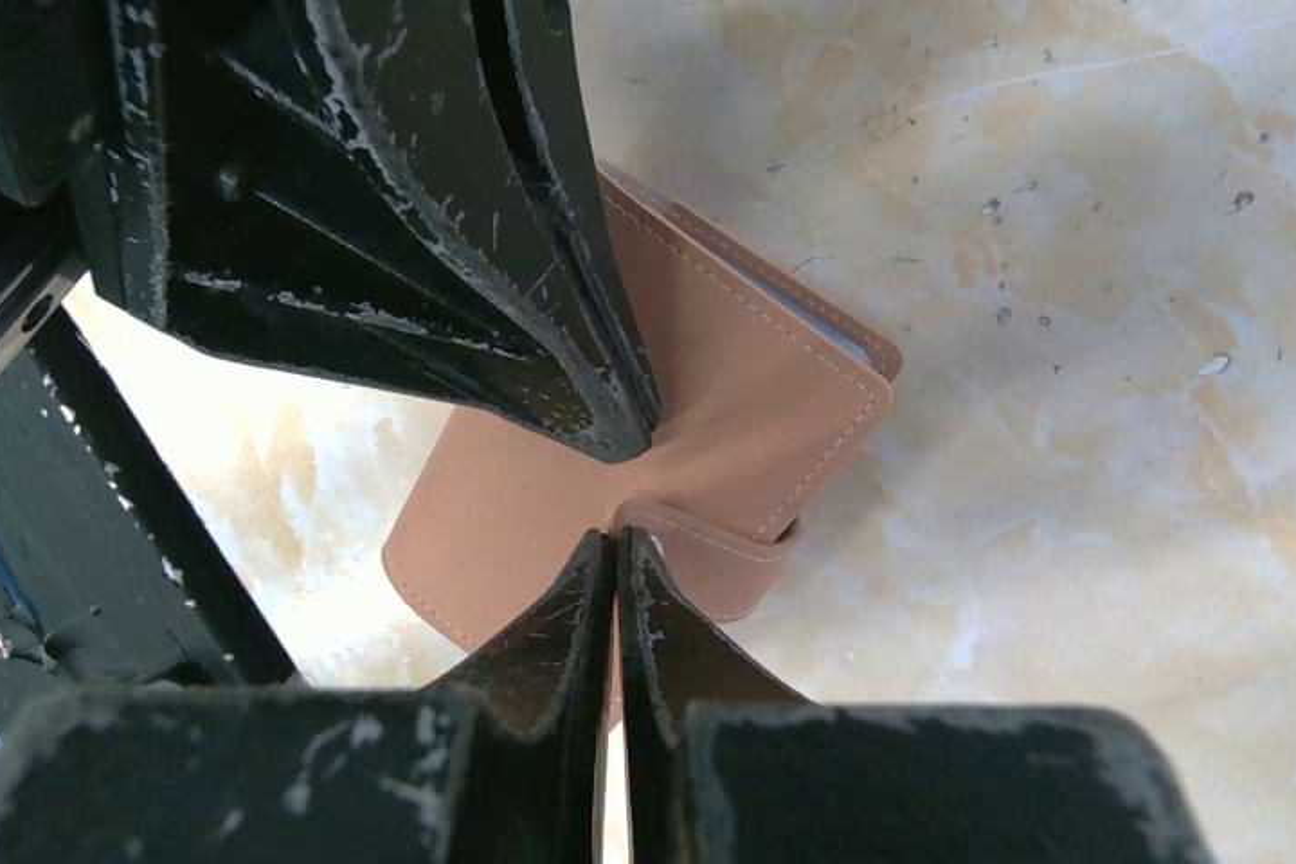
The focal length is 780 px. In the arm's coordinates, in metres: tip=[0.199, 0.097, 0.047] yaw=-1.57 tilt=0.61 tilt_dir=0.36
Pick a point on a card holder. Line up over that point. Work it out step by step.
Card holder: pixel (773, 369)
Going straight down, the gripper lands at: (657, 478)
Offset right in the picture: about 0.027 m
Offset up in the picture: about 0.034 m
Picture right, in the arm's axes = (cos(yaw), sin(yaw)) = (cos(-1.57), sin(-1.57)) = (0.001, -1.000)
Picture up, in the arm's axes = (-sin(yaw), cos(yaw)) = (1.000, 0.001)
Move = offset right * picture right + offset up * picture up = 0.027 * (0.001, -1.000) + 0.034 * (1.000, 0.001) = (0.034, -0.027) m
Goal = tip + move = (0.199, 0.097) + (0.034, -0.027) = (0.233, 0.070) m
Length of the move = sqrt(0.034^2 + (-0.027)^2) = 0.043 m
Lined up before the move (within 0.02 m)? 0.043 >= 0.02, so no
